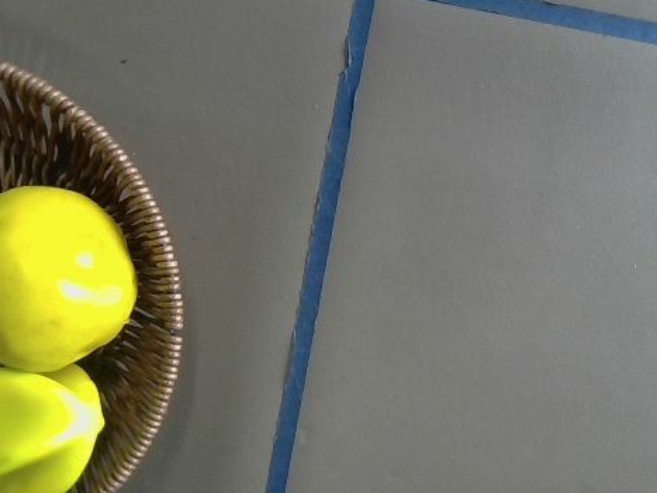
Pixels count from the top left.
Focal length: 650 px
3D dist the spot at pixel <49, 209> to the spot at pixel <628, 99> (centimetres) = 26.8
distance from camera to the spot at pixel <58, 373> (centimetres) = 28.9
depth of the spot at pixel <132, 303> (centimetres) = 29.0
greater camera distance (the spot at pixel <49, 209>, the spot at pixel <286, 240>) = spot at pixel <286, 240>
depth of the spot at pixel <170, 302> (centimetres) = 29.0
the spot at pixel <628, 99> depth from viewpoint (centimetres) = 30.9
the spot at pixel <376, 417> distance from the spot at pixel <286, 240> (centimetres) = 10.2
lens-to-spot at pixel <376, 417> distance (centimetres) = 33.3
